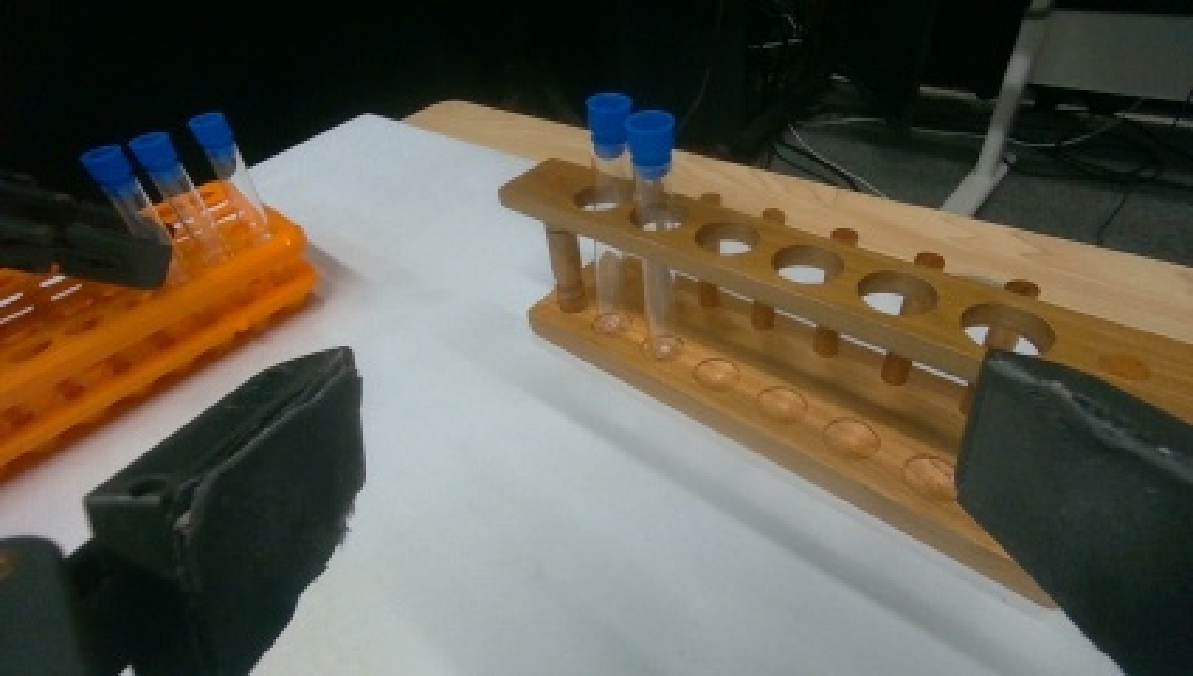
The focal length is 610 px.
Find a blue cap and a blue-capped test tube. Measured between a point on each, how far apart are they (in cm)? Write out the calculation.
Blue cap: pixel (651, 122), depth ≈ 20.9 cm
Blue-capped test tube: pixel (150, 147), depth ≈ 28.0 cm
Difference across the image ≈ 22.5 cm
Depth difference = 28.0 − 20.9 = 7.1 cm
Distance = √(difference across the image² + depth difference²) = √(22.5² + 7.1²) = 23.6 cm
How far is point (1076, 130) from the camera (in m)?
1.621
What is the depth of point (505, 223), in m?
0.413
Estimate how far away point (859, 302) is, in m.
0.186
